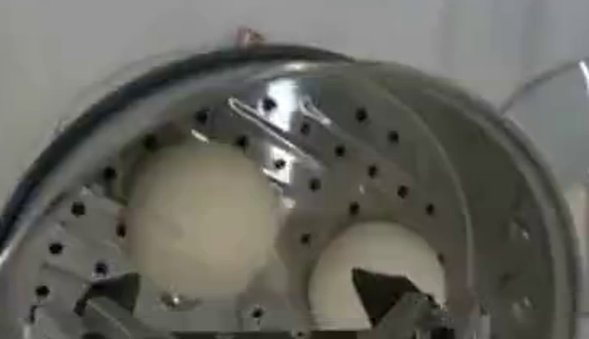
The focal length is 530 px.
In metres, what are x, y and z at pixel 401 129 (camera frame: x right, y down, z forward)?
(0.057, -0.022, 0.299)

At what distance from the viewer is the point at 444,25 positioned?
0.477 metres

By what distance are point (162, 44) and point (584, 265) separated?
0.483m

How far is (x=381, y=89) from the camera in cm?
28.5

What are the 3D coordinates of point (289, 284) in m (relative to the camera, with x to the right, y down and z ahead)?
(-0.004, 0.065, 0.301)

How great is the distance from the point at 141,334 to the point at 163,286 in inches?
4.31

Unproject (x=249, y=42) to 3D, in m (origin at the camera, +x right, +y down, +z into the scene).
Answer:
(-0.036, -0.098, 0.405)

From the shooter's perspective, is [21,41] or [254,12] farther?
[254,12]

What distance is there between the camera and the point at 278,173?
281 millimetres

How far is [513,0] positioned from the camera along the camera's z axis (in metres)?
0.500

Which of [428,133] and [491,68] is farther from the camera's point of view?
[491,68]

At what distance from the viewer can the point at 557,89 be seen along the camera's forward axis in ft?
1.789

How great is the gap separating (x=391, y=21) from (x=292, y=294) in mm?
260

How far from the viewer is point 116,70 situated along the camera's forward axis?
0.372m

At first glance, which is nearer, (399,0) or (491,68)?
(399,0)

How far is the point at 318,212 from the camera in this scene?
0.295 m

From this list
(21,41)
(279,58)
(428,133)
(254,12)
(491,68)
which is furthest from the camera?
(491,68)

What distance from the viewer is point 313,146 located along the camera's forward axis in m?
0.284

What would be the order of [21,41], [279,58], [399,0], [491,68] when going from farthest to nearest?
[491,68], [399,0], [21,41], [279,58]

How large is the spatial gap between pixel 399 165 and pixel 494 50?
0.256m

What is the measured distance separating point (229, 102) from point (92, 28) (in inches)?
6.42

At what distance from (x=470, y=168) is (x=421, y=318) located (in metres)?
0.168

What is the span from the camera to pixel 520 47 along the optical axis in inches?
20.30
